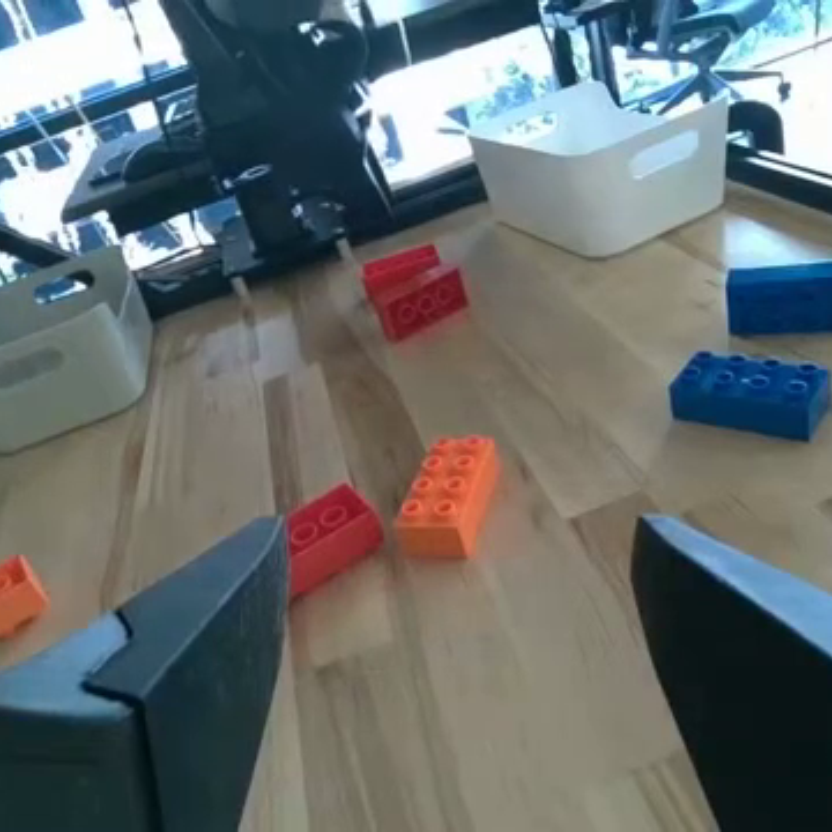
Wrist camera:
The orange block at [442, 511] is not as close as the blue block at [736, 391] to which side edge of the photo, right or left? Format: JSON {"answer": "right"}
If you had to point to where the blue block at [736, 391] is, would you point right or left of centre? Format: JSON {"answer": "right"}
